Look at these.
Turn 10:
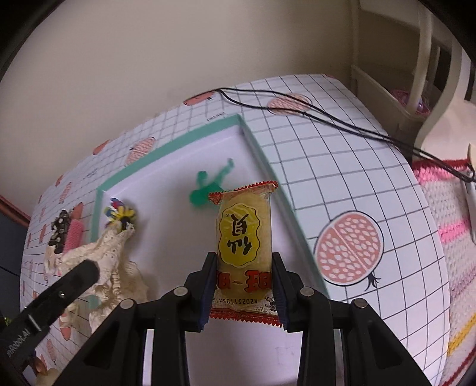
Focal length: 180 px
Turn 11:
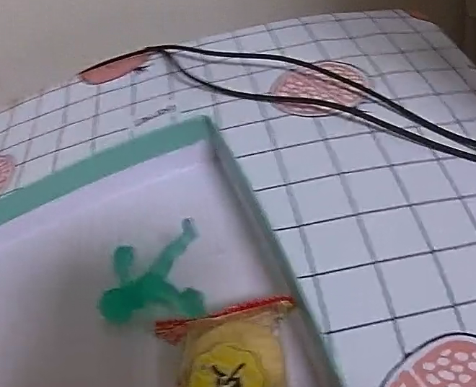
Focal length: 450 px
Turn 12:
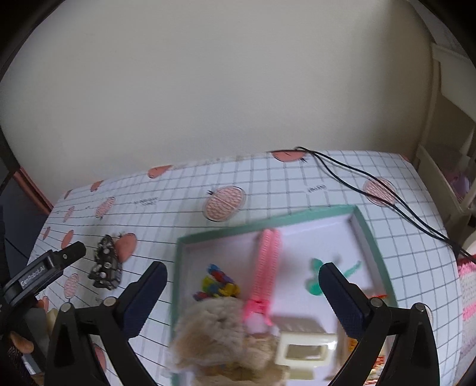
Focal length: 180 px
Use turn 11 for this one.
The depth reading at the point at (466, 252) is nineteen centimetres.
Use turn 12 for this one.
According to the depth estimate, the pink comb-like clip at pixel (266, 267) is eighteen centimetres from the camera.
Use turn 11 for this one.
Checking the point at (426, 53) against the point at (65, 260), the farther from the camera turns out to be the point at (426, 53).
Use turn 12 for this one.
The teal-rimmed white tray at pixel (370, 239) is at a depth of seventeen centimetres.
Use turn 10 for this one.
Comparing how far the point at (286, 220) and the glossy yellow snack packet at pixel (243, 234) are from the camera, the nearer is the glossy yellow snack packet at pixel (243, 234).
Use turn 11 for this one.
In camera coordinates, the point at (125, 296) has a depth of nineteen centimetres.
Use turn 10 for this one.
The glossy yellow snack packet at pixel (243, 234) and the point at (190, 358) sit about thirteen centimetres from each other.
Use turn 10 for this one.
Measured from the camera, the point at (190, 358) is twelve centimetres away.
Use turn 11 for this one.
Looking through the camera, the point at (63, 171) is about twenty-four centimetres away.
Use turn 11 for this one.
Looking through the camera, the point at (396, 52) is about thirty-one centimetres away.
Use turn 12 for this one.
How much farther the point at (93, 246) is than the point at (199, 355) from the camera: eighteen centimetres.
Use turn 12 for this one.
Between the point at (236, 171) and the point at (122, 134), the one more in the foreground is the point at (236, 171).
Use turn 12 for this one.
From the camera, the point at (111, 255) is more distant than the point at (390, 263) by seven centimetres.
